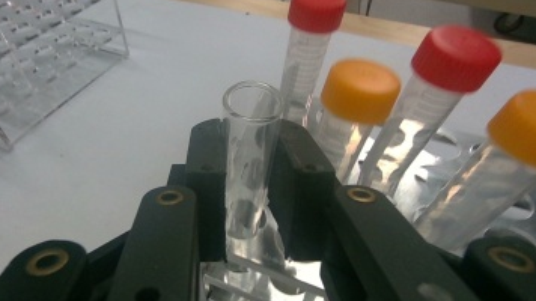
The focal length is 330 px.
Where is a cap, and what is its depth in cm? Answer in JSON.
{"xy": [456, 59], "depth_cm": 9.1}
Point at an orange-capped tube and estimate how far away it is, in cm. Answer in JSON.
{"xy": [491, 182], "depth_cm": 9.3}
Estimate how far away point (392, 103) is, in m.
0.094
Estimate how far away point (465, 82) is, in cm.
9.3
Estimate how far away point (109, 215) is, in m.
0.213
